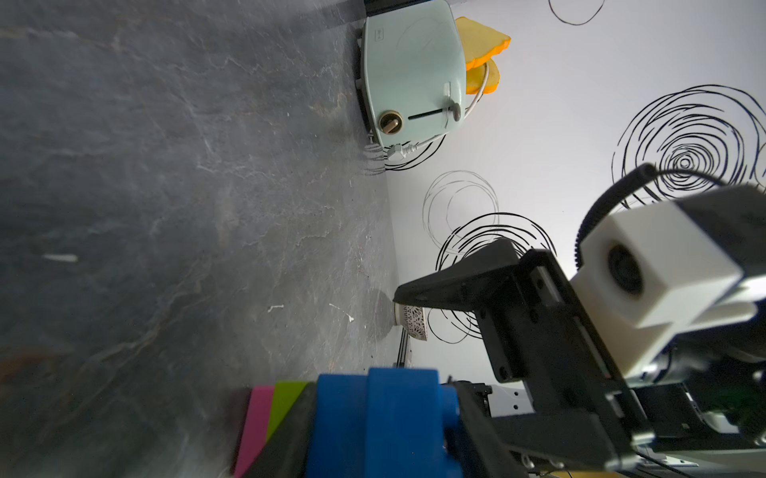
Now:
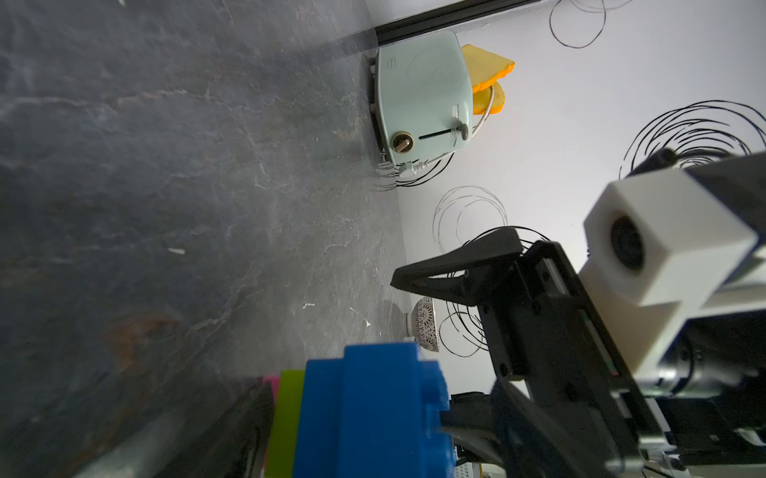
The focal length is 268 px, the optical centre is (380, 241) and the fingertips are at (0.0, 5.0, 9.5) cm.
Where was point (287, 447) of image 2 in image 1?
out of view
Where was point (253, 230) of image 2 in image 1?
[194, 223]
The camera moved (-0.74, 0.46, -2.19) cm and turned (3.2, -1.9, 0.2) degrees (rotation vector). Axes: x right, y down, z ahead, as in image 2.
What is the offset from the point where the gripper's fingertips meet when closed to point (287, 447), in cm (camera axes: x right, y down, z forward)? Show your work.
Match in image 1: out of view, so can't triangulate
Depth by eye: about 8.9 cm
Right of the camera: about -3.1 cm
Down from the camera: about 6.4 cm
From the fingertips = (right, down, depth) - fingertips = (-3.1, 6.4, 8.9) - (0.0, 5.0, 9.5) = (-3.1, 1.4, -0.6) cm
If I closed now, would that point be between the fingertips? maybe
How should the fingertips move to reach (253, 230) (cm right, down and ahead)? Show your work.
Match in image 1: (194, 223)
Lens distortion: small
Corrected for the turn = (194, 223) rotated by (-3.2, 1.9, -0.2) degrees = (207, 239)
Parallax in x = 207 - 253 = -46 px
Pixels from centre = 207 - 380 = -173 px
Depth = (focal length * move right - pixels from centre * move ahead) / parallax = (268 * (-0.74) - (-173) * (-2.19)) / (-46) = (-198.32 - 378.87) / (-46) = -577.19 / (-46) = 12.5 cm
Right of the camera = (x - centre x) * depth / focal length = (253 - 380) * 12.5 / 268 = -5.9 cm
Down from the camera = (y - centre y) * depth / focal length = (230 - 241) * 12.5 / 268 = -0.5 cm
From the fingertips = (right, down, depth) - fingertips = (-5.9, -0.5, 12.5) - (0.0, 5.0, 9.5) = (-5.9, -5.5, 3.0) cm
If I closed now, would that point be between the fingertips? no
